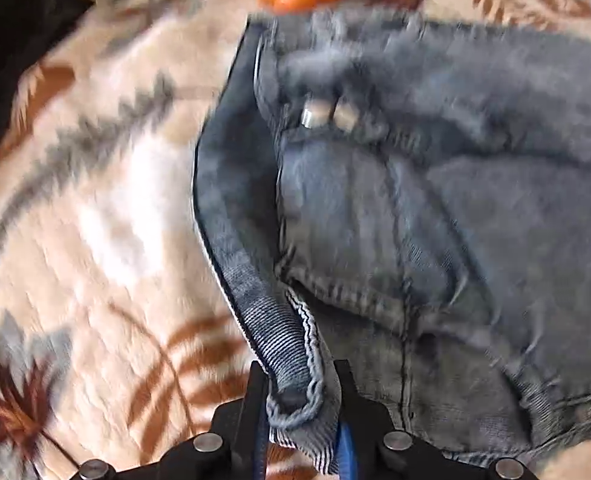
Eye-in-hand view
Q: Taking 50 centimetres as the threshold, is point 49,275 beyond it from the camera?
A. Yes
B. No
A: B.
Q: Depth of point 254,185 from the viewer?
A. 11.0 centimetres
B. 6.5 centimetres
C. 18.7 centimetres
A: C.
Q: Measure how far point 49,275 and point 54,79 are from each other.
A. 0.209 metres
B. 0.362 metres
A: A.
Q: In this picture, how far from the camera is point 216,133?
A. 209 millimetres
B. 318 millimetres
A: A.
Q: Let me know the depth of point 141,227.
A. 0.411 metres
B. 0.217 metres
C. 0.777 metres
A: B.
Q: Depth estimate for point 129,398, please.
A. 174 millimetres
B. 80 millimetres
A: A.
